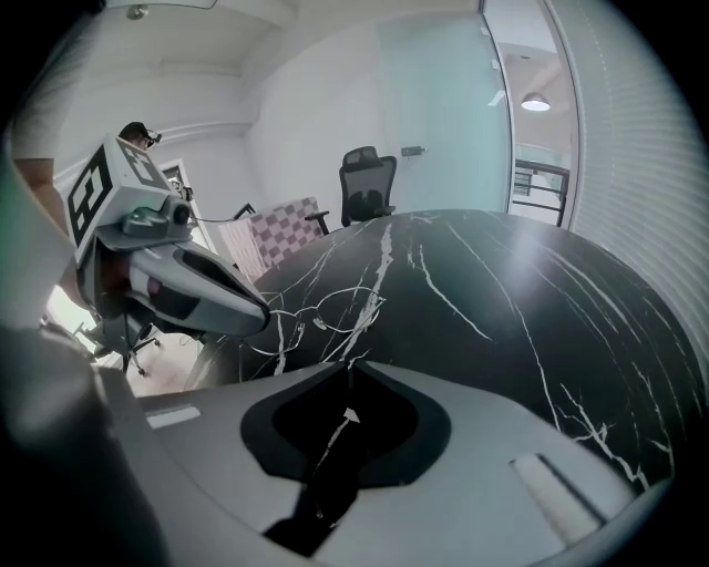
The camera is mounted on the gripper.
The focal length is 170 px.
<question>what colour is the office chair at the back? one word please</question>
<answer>black</answer>
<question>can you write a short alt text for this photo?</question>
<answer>a fisheye view from a gripper in an office, with a second gripper held on the left and a white cable nearby.</answer>
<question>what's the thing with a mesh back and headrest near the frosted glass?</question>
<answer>it's an office chair.</answer>
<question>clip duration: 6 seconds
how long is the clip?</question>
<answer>the clip is 6 seconds long.</answer>
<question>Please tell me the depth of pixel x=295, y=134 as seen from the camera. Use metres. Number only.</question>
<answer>1.53</answer>
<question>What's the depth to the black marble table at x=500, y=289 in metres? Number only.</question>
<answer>0.16</answer>
